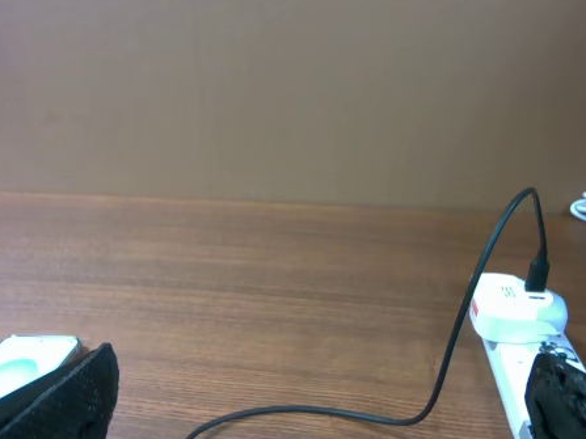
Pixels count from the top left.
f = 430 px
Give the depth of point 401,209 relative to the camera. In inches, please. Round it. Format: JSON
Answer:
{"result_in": 25}
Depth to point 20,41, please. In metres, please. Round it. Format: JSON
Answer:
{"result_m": 0.60}
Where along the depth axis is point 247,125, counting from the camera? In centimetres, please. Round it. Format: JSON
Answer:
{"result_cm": 61}
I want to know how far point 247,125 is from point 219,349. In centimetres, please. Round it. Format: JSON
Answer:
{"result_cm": 35}
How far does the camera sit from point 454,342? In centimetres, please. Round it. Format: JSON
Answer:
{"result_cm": 35}
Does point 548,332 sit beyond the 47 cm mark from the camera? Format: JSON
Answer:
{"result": false}
